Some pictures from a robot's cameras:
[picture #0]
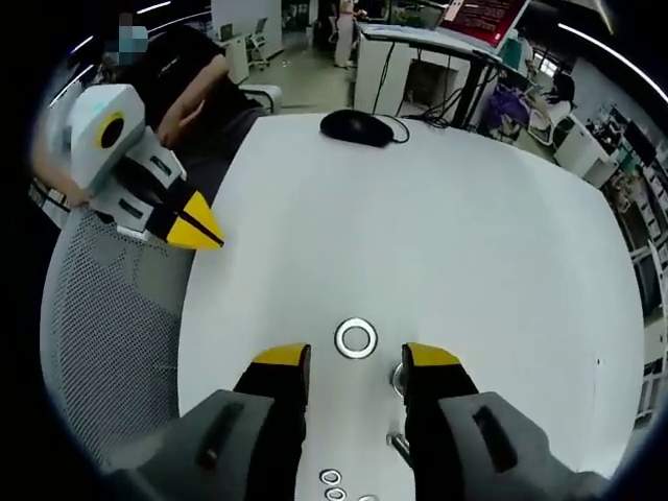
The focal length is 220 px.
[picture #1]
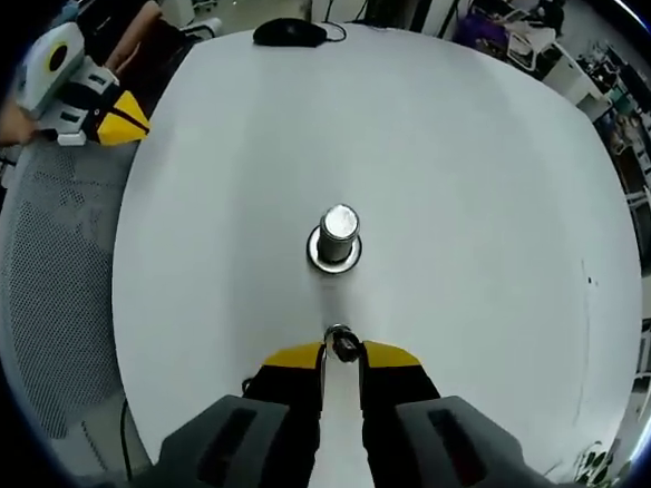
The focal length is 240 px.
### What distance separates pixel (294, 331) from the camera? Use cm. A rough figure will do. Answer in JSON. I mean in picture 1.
{"value_cm": 16}

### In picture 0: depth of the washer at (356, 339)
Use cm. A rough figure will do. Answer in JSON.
{"value_cm": 18}

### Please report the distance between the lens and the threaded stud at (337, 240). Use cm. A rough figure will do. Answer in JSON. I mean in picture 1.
{"value_cm": 11}

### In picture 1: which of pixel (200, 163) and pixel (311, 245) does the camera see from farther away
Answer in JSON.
{"value": "pixel (200, 163)"}

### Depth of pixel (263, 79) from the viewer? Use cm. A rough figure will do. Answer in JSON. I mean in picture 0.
{"value_cm": 271}

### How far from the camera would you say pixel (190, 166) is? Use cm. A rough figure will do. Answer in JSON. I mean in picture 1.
{"value_cm": 19}

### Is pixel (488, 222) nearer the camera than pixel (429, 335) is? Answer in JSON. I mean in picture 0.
{"value": false}

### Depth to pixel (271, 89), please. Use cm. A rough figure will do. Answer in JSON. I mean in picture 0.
{"value_cm": 72}

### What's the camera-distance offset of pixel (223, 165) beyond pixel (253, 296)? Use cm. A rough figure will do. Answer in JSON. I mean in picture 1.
{"value_cm": 3}

